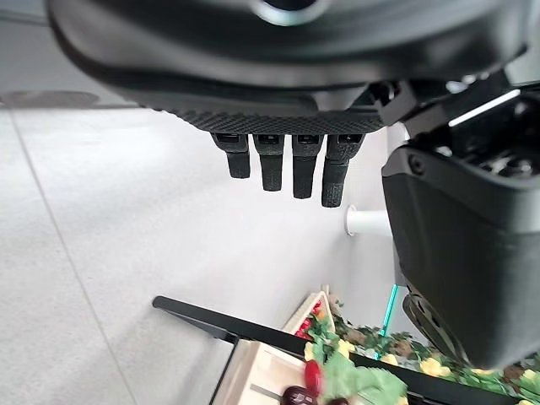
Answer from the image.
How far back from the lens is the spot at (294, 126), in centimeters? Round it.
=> The camera is 8 cm from the spot at (294, 126).
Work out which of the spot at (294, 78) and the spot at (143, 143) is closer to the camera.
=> The spot at (294, 78), by the look of it.
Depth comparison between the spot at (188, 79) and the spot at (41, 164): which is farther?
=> It would be the spot at (41, 164).
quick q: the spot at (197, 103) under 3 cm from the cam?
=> No.
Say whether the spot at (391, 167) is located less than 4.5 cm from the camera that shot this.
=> No.
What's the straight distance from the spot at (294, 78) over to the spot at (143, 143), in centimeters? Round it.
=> Just about 73 cm.
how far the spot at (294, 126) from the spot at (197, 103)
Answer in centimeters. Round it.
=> 4 cm or so.
